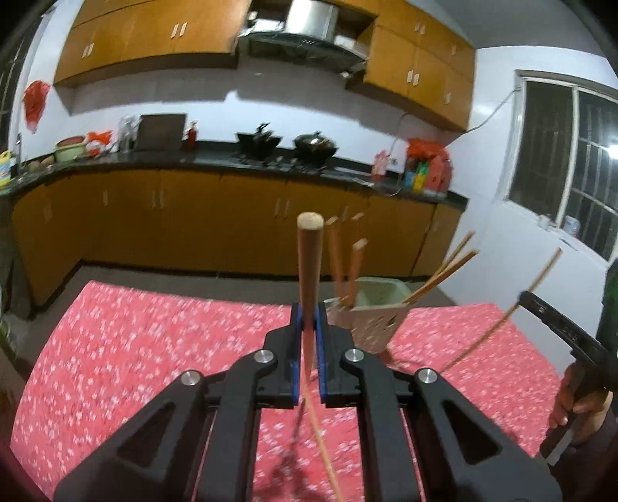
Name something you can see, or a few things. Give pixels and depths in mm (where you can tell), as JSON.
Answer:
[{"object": "counter", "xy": [232, 166], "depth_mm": 1205}, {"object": "red floral cloth", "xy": [155, 348], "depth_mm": 302}, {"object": "wooden chopstick", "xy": [309, 263]}, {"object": "loose chopstick", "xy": [321, 445], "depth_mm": 226}, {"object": "white perforated utensil holder", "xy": [373, 323], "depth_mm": 317}]

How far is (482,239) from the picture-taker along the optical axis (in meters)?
1.544

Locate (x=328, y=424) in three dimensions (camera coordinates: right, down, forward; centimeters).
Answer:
(2.9, 23.7, 26.2)

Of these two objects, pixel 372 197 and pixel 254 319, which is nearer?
pixel 254 319

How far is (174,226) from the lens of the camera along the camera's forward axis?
1.273 meters

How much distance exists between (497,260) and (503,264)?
0.208 feet

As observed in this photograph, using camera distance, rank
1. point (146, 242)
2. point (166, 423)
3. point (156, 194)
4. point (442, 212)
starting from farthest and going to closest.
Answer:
point (442, 212) → point (146, 242) → point (156, 194) → point (166, 423)

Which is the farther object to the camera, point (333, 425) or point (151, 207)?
point (151, 207)

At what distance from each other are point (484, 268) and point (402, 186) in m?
0.964

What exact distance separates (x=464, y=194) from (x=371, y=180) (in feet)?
3.025

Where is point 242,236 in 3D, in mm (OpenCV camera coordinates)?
(-399, -95, 1418)

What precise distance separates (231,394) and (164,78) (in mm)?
2122

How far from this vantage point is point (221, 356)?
0.333 meters

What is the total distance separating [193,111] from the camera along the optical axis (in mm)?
1423

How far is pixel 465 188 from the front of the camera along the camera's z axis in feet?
5.626

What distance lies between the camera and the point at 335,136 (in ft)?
5.843

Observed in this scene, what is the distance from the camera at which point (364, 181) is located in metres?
1.533

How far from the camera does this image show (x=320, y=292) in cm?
161.7
